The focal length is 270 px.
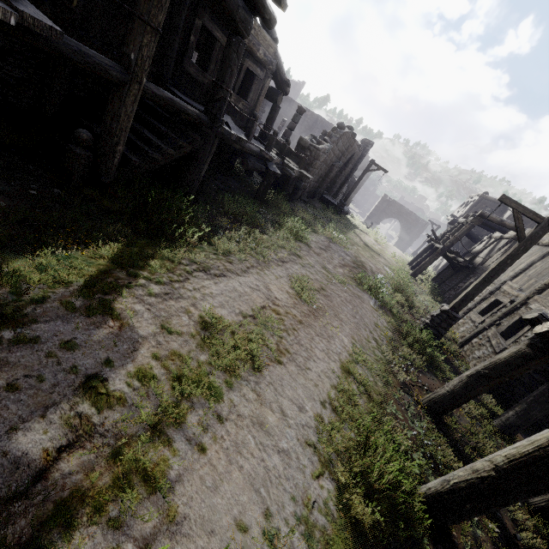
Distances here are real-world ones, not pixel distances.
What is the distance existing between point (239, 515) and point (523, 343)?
5.30 metres

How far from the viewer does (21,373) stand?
2303 mm

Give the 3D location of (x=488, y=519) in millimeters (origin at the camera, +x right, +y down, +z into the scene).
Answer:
(3320, 3799, 4258)

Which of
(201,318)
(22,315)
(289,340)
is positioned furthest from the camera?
(289,340)

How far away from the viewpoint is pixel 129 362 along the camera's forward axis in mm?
2896

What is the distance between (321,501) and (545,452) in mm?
2443

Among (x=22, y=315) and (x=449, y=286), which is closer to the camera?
(x=22, y=315)

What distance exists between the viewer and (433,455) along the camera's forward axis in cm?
464

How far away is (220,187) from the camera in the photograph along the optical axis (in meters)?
10.3

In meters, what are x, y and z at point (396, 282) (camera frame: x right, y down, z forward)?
(5.46, 0.36, 12.27)

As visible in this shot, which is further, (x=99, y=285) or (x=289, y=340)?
(x=289, y=340)

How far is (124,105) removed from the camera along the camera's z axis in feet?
15.9

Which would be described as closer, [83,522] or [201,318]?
[83,522]

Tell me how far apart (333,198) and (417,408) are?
2266 cm

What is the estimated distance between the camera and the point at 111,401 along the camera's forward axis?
253 cm

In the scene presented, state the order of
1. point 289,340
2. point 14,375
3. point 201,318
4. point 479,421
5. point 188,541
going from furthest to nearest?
point 479,421, point 289,340, point 201,318, point 14,375, point 188,541

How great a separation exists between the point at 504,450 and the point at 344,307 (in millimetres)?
4215

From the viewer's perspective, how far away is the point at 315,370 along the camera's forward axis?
171 inches

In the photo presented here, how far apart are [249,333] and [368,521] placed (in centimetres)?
263

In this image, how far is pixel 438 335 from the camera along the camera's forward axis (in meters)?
9.01

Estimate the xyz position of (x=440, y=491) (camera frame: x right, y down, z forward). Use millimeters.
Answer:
(2154, 2822, 3562)

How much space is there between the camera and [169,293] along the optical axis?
3.99 meters

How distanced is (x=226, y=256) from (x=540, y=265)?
12645mm
